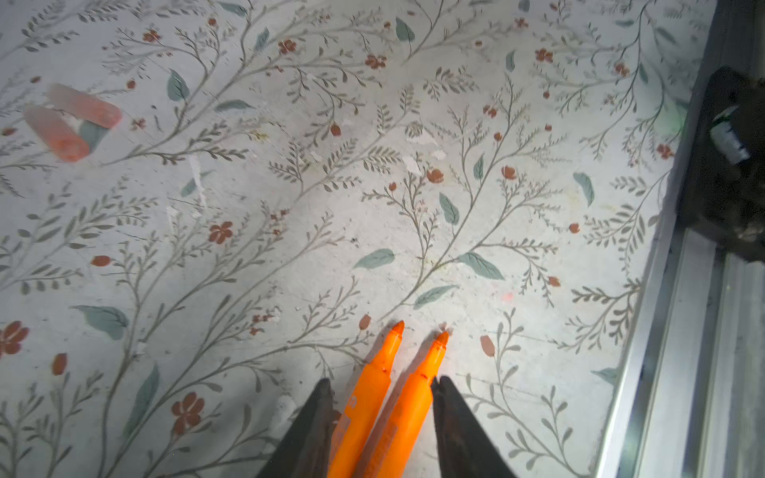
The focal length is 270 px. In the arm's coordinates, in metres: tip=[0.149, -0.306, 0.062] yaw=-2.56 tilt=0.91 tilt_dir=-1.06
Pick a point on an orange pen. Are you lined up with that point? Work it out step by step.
Orange pen: pixel (367, 397)
Where the gripper would land if it went straight down: (374, 389)
Error right in the picture ≈ -0.003 m
Error up in the picture ≈ -0.003 m
Picture right, in the arm's axes = (cos(yaw), sin(yaw)) = (cos(-2.56), sin(-2.56)) = (-0.836, -0.549)
Picture up, in the arm's axes = (-sin(yaw), cos(yaw)) = (0.549, -0.836)
Move = error right × picture right + error up × picture up = -0.003 × (-0.836, -0.549) + (-0.003) × (0.549, -0.836) = (0.001, 0.004) m
Target = tip + move = (0.149, -0.306) + (0.001, 0.004) = (0.150, -0.302) m
Length of the move = √(0.001² + 0.004²) = 0.004 m
Lined up (within 0.02 m)? 0.004 < 0.02, so yes
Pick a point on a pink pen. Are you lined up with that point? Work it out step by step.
Pink pen: pixel (70, 100)
Where the gripper would land if it went straight down: (374, 389)
Error right in the picture ≈ -0.200 m
Error up in the picture ≈ 0.159 m
Picture right, in the arm's axes = (cos(yaw), sin(yaw)) = (cos(-2.56), sin(-2.56)) = (-0.836, -0.549)
Picture up, in the arm's axes = (-sin(yaw), cos(yaw)) = (0.549, -0.836)
Move = error right × picture right + error up × picture up = -0.200 × (-0.836, -0.549) + 0.159 × (0.549, -0.836) = (0.254, -0.023) m
Target = tip + move = (0.149, -0.306) + (0.254, -0.023) = (0.403, -0.329) m
Length of the move = √(0.254² + (-0.023)²) = 0.255 m
Lined up (within 0.02 m)? 0.255 ≥ 0.02, so no
